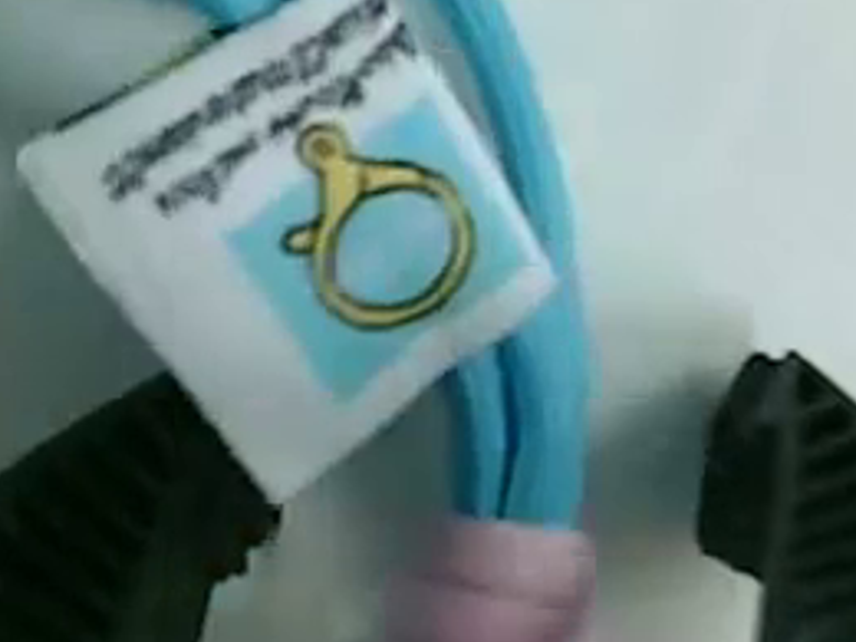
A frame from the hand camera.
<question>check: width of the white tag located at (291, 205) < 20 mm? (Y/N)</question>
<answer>N.</answer>
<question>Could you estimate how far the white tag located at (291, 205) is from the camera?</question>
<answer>Somewhere near 118 mm.</answer>
